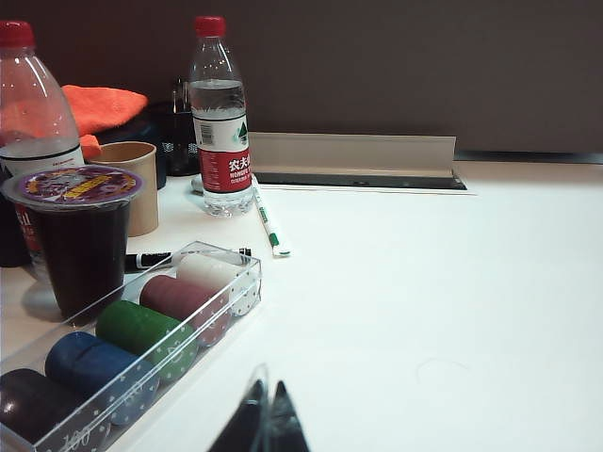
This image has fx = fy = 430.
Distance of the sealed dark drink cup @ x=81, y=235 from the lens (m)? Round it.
Maybe 0.32 m.
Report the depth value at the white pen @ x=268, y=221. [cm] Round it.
It's 53 cm away.
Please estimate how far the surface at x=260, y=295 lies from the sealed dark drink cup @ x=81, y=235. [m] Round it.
Looks like 0.15 m.
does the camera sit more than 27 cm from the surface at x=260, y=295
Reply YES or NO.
YES
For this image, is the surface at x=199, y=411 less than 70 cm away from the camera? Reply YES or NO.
YES
